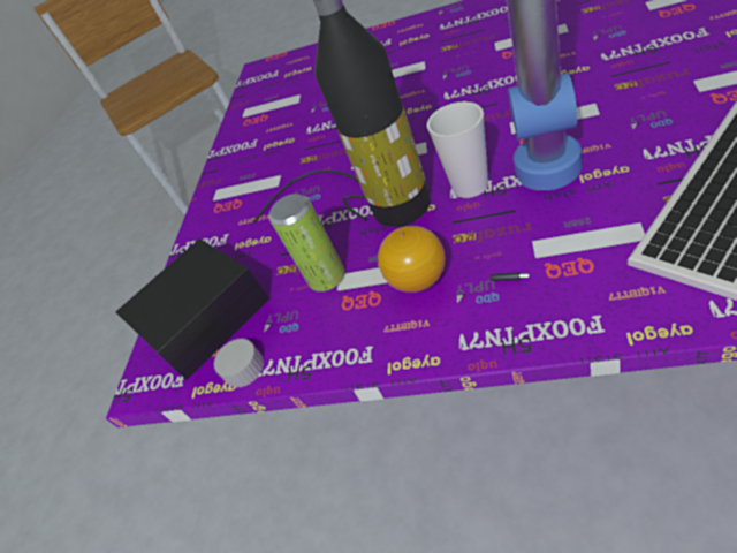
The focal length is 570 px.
The additional distance from the camera to the point at (238, 431), beyond the cup @ (461, 146), is 35.9 inches.
The box @ (194, 307) lies at roughly 28.3 inches from the camera.
The z-distance from the camera to the can @ (306, 242) is 27.3 inches.
